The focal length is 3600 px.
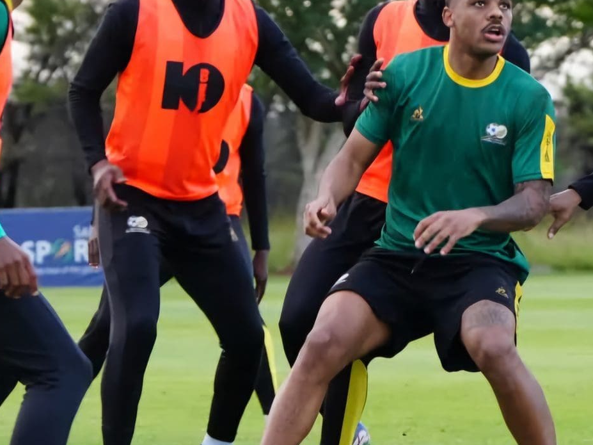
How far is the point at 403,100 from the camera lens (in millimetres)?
13377

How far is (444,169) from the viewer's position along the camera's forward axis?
43.4 ft

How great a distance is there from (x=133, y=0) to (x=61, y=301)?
122 feet

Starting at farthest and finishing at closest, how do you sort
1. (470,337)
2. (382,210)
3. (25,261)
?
(382,210) → (470,337) → (25,261)

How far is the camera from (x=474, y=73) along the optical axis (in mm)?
13347

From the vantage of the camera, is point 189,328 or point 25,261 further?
point 189,328

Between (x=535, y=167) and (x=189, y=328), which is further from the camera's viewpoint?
(x=189, y=328)

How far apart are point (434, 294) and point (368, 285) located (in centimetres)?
25

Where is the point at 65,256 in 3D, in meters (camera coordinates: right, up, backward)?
(-4.03, -0.59, -63.01)

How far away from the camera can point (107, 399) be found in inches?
566

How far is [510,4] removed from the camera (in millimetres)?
13516

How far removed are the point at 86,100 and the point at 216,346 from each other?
20.1m

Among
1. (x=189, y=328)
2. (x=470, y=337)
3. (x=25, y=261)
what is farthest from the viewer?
(x=189, y=328)

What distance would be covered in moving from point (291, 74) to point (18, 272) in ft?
15.4

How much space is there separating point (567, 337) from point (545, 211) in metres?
23.2

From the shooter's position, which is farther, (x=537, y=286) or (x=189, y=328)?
(x=537, y=286)

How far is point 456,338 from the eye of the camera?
12858mm

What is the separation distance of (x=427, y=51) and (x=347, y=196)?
25.1 inches

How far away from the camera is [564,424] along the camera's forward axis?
68.7ft

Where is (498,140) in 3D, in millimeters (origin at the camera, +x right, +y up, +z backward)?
(740, 300, -13190)

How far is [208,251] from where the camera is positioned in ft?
48.1

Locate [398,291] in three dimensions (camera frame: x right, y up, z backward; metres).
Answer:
(0.37, -0.25, -13.09)

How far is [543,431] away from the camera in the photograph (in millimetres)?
12868
